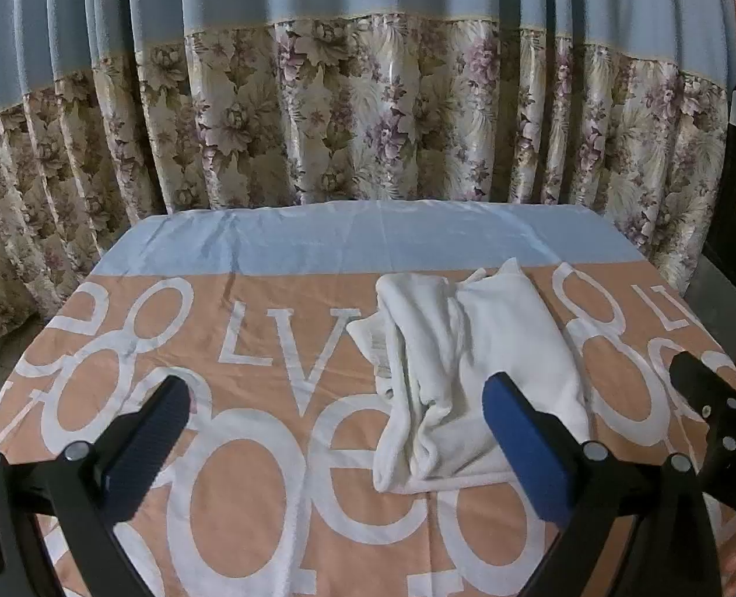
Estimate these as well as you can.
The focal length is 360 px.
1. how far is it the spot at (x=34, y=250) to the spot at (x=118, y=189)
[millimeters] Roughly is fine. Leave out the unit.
527
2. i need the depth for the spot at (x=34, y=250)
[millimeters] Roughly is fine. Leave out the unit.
894
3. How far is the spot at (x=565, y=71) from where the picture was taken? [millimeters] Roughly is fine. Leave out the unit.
630
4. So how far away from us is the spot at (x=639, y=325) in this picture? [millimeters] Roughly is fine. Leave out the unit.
402
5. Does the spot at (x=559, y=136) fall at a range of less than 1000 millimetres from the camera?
Yes.
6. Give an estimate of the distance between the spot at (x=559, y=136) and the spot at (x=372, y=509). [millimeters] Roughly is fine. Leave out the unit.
885
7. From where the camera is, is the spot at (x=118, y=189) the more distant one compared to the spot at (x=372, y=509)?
Yes.
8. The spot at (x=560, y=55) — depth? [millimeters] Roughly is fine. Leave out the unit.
614
